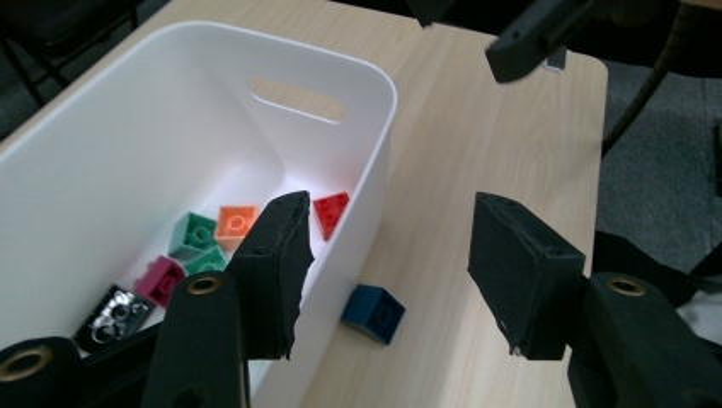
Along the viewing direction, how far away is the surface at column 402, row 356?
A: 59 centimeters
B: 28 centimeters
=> B: 28 centimeters
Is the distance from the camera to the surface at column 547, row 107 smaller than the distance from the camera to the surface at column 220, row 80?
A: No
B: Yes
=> A: No
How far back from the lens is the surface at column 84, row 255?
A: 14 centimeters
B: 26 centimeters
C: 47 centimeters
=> B: 26 centimeters
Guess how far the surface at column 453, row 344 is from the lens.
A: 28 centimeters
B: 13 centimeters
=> A: 28 centimeters
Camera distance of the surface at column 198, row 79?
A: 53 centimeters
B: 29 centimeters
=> B: 29 centimeters
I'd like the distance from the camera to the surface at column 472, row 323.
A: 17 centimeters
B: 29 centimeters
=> B: 29 centimeters
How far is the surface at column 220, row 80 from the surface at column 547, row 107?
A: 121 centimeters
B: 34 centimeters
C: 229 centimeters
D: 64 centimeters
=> B: 34 centimeters
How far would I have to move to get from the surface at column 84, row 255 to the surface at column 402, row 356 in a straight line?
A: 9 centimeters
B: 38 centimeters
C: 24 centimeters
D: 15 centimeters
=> C: 24 centimeters
